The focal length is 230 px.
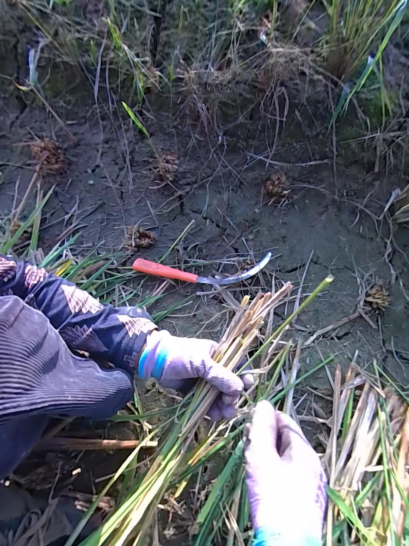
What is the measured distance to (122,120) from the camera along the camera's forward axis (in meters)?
0.52

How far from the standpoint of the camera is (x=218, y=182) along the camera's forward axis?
522 mm

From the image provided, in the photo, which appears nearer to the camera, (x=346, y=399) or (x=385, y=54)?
(x=346, y=399)

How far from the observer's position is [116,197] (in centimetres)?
53.8

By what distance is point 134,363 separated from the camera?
0.31m

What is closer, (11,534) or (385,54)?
(11,534)

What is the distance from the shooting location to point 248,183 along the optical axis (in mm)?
520

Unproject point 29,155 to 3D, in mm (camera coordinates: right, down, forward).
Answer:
(-407, -272, 546)

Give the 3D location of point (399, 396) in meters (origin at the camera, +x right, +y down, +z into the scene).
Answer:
(0.325, 0.205, 0.392)

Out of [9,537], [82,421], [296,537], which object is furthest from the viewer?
[82,421]

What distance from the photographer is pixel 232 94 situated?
1.523 ft

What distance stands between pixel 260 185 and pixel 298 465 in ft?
1.57

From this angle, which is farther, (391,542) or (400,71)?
(400,71)

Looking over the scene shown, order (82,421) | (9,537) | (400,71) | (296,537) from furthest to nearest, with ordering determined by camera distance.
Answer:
(400,71) → (82,421) → (9,537) → (296,537)

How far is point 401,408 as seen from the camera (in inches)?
15.16

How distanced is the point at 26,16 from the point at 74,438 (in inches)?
30.94

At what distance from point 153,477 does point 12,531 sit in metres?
0.22

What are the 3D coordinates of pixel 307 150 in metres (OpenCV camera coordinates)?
(0.216, -0.256, 0.494)

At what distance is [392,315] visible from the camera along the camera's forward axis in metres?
0.47

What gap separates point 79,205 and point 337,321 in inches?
24.07

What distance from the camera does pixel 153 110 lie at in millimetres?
505

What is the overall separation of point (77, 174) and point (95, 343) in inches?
16.61

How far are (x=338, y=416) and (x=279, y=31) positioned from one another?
722 mm
